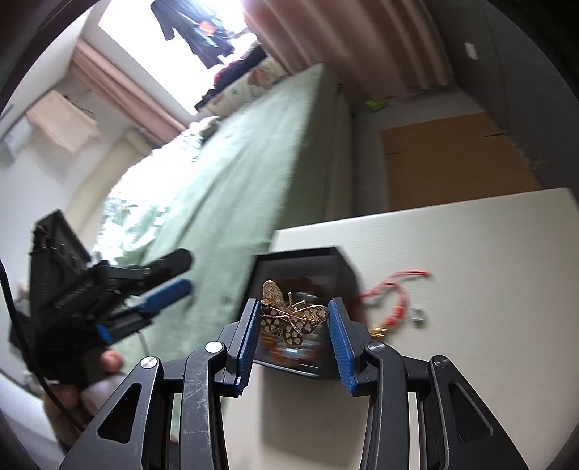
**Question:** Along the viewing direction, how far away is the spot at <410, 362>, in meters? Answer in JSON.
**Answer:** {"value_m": 0.067}

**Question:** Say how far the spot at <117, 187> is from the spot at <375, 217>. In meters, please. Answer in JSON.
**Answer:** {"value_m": 1.394}

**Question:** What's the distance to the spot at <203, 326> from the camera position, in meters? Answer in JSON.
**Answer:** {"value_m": 0.327}

